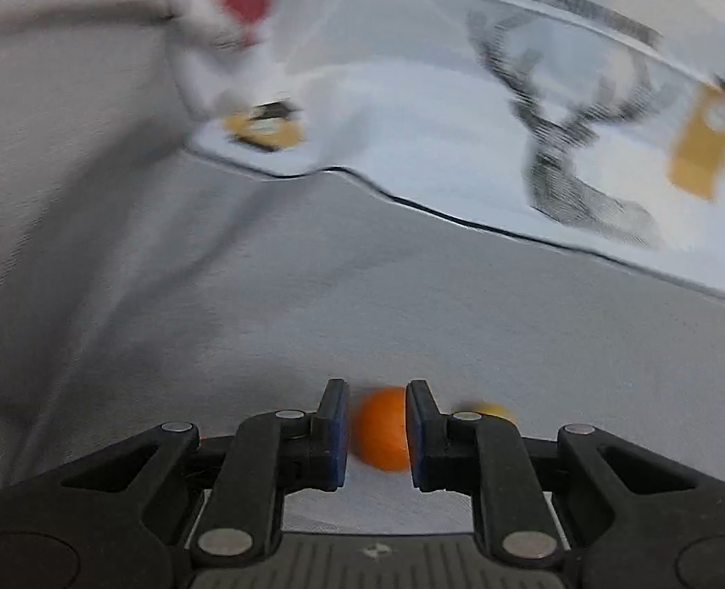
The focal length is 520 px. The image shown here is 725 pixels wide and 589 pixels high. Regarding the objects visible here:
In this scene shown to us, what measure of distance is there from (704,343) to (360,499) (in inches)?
10.95

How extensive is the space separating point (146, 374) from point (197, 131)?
165 mm

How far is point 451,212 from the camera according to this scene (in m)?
0.342

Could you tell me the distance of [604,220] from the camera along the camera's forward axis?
376 millimetres

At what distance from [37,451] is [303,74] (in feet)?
1.132

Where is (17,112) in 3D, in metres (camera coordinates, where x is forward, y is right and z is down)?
(0.144, -0.122, -0.062)

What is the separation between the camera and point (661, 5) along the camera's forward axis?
0.329 meters

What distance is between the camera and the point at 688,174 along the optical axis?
1.366 ft

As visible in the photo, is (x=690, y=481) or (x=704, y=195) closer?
(x=690, y=481)

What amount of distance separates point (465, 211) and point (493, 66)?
0.495ft

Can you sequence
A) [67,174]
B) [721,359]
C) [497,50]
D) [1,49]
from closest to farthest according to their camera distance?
[1,49] → [67,174] → [721,359] → [497,50]

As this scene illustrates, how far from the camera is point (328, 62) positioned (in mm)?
402

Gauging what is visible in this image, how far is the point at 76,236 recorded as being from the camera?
0.202 m

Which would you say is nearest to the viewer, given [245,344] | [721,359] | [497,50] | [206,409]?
[206,409]

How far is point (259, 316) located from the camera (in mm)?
262

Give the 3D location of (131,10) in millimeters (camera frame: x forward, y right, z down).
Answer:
(190, -105, -126)

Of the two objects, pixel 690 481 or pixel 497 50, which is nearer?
pixel 690 481

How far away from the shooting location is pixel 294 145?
346 millimetres

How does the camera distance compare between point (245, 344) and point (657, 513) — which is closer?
point (657, 513)

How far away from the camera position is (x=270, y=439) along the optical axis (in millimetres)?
96

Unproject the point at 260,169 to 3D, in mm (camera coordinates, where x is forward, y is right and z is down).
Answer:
(324, -66, -80)

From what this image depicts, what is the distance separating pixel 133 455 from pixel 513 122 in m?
0.403

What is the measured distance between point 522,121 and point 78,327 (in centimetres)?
37.0
